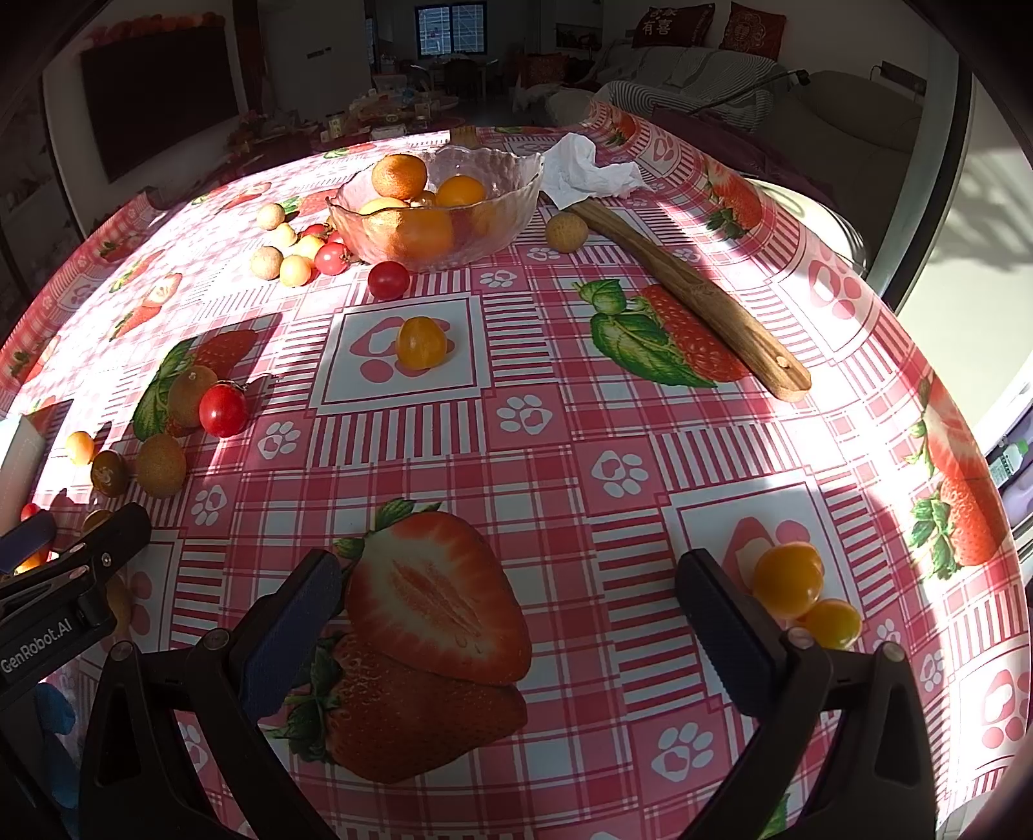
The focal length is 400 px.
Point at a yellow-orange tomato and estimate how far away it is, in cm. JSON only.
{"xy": [421, 345], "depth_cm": 14.8}
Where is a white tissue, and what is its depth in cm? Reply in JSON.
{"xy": [572, 176], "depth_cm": 24.4}
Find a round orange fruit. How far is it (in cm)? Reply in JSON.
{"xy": [399, 176], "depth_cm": 19.8}
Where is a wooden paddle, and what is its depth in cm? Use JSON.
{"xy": [780, 371], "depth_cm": 14.7}
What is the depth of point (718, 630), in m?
0.078
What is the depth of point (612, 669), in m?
0.094
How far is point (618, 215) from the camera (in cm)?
23.5
